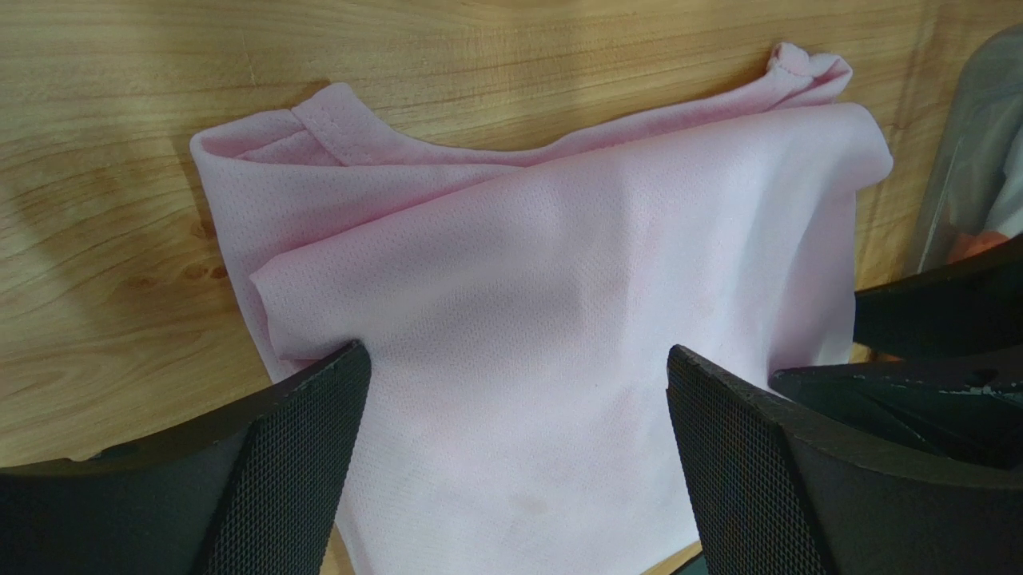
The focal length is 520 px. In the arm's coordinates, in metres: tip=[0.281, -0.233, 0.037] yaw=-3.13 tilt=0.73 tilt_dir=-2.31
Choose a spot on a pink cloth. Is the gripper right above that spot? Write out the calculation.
Pink cloth: at (516, 268)
Spot straight below the gripper: (482, 332)
Offset right in the picture ≈ 0.012 m
Offset up in the picture ≈ 0.020 m
Picture right, in the arm's axes = (cos(yaw), sin(yaw)) = (cos(-3.13), sin(-3.13)) = (-1.000, -0.012)
Picture up, in the arm's axes = (-sin(yaw), cos(yaw)) = (0.012, -1.000)
Move = offset right × picture right + offset up × picture up = 0.012 × (-1.000, -0.012) + 0.020 × (0.012, -1.000) = (-0.012, -0.020) m
New position = tip + move = (0.281, -0.233) + (-0.012, -0.020) = (0.269, -0.253) m
Distance to move = √((-0.012)² + (-0.020)²) = 0.023 m
Lined up (within 0.02 m)? 0.023 ≥ 0.02, so no
